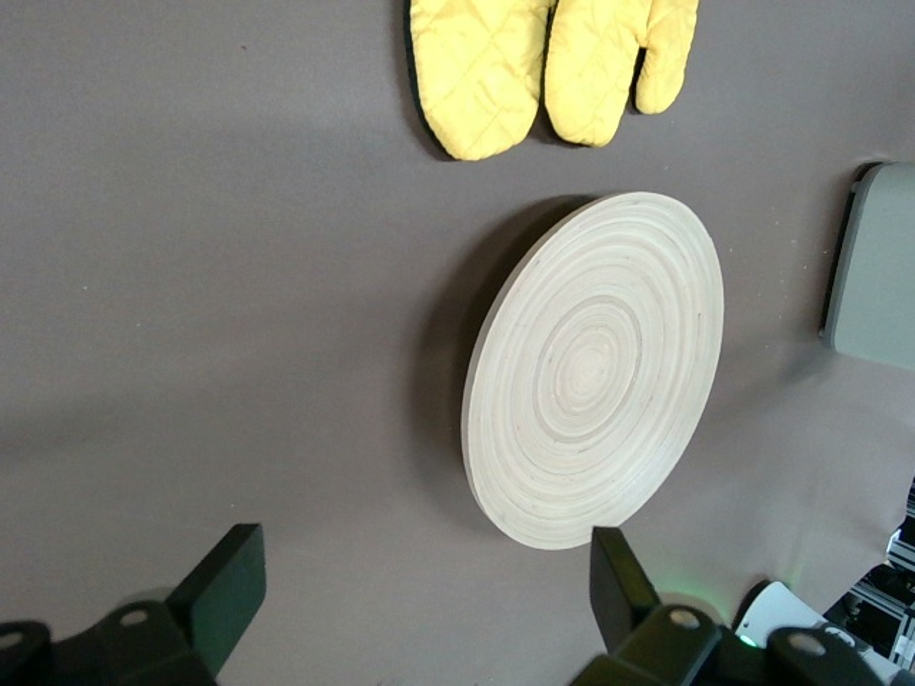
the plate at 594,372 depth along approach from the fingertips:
31cm.
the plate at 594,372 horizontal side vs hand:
Right.
